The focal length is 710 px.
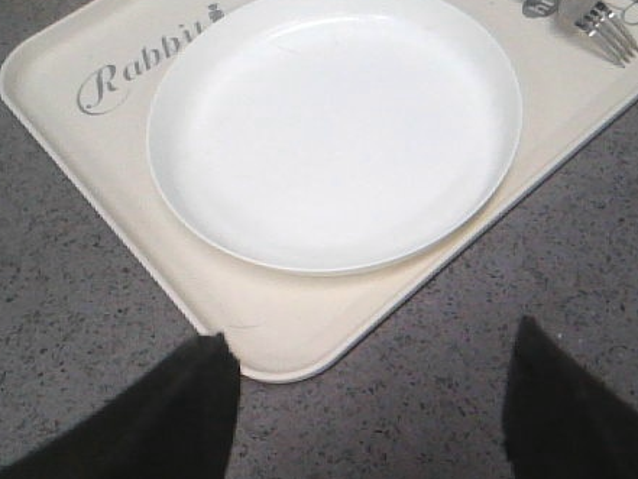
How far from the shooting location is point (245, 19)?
39.4 centimetres

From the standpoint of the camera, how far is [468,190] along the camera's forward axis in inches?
12.87

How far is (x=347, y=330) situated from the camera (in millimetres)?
305

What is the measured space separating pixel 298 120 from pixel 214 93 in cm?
5.0

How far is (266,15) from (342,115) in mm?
78

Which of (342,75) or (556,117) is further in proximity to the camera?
(342,75)

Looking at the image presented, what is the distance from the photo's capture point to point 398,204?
1.091 ft

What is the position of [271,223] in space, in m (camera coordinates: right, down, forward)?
(-0.022, -0.008, 0.337)

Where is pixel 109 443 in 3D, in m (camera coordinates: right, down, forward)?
(-0.024, 0.023, 0.084)

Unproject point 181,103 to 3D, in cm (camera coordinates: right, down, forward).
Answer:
(-7.1, -7.1, 37.4)

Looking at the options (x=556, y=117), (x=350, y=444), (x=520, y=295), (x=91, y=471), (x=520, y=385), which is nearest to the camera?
(x=91, y=471)

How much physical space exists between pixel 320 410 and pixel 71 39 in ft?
0.887

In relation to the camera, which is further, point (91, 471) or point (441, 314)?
point (441, 314)

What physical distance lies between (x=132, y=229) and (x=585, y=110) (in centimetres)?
23.1

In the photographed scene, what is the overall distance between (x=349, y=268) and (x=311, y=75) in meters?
0.129

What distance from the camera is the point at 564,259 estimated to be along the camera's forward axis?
1.020 feet

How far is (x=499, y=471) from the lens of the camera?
0.269 m

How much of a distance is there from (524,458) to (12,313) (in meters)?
0.285

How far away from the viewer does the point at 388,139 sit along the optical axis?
35.4 centimetres

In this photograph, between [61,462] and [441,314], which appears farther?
[441,314]

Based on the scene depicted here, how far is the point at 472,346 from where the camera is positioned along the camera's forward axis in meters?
0.297

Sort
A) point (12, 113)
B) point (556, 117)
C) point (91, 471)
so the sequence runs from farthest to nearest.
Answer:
point (12, 113), point (556, 117), point (91, 471)

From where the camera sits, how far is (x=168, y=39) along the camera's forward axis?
41.9 cm
